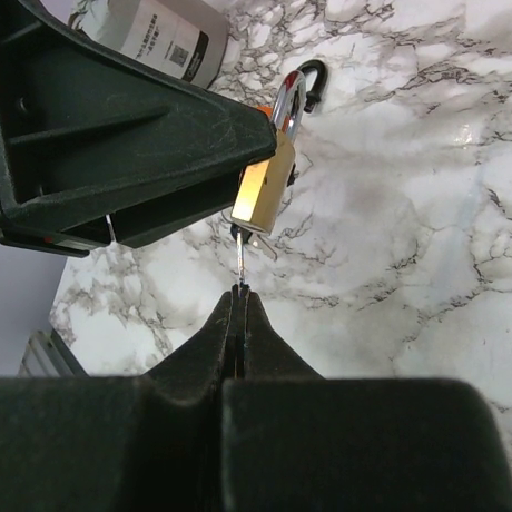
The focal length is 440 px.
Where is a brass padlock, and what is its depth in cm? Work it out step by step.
Pixel: (265, 178)
Edge pixels: (249, 229), (299, 71)
Span in the image = sqrt((299 - 249)^2 + (229 - 71)^2) = 166 px
Real span ≈ 5.5 cm
Depth = focal length * real span / span in the image = 440 * 5.5 / 166 = 14.6 cm
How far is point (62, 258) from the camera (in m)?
0.628
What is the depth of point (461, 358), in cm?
19.0
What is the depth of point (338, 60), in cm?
29.3
